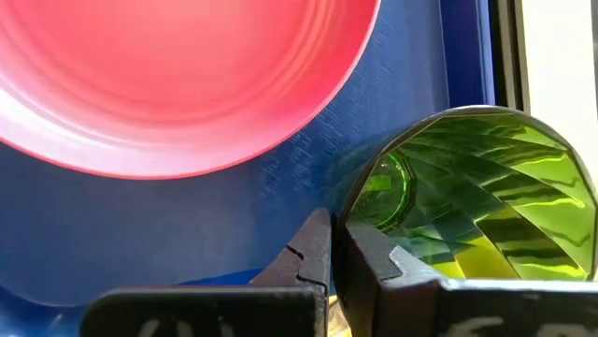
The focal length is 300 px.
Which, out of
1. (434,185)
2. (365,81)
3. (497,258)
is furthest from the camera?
(365,81)

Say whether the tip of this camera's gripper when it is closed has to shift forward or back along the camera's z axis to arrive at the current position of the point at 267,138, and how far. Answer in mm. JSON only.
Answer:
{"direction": "forward", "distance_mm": 54}

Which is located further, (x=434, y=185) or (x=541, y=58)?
(x=541, y=58)

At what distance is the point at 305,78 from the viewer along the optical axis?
180 mm

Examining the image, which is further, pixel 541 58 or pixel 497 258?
pixel 541 58

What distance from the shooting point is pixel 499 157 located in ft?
0.437

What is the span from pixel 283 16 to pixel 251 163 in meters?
0.091

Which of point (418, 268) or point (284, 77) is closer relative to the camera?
point (418, 268)

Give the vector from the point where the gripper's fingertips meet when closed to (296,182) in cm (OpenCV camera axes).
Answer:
(-1.6, -1.0, 9.6)

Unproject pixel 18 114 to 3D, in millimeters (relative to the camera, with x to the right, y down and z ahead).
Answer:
(-142, -27, 148)

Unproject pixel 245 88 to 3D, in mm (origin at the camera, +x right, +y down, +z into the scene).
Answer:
(-37, -49, 184)

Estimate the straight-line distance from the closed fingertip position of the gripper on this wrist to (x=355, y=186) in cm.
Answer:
2.0

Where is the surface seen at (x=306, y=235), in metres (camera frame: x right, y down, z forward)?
(0.000, 0.018, 0.081)

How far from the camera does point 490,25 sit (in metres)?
0.212

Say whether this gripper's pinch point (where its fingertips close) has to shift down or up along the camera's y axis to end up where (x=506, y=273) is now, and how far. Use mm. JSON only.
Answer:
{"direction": "down", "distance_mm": 28}

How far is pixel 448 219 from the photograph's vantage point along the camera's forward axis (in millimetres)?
158

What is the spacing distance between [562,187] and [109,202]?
235 mm

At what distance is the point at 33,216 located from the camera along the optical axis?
17.9 cm

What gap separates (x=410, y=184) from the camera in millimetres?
174

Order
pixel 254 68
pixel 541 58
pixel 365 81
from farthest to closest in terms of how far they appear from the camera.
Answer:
pixel 541 58
pixel 365 81
pixel 254 68

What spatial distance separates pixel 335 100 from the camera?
0.206 meters

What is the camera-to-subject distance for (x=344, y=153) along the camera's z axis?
0.677ft

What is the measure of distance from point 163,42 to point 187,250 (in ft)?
0.417

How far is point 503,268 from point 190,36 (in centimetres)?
20.0

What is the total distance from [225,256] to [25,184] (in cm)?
12.4

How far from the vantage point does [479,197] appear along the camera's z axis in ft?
0.483

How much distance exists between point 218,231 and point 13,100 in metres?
0.126
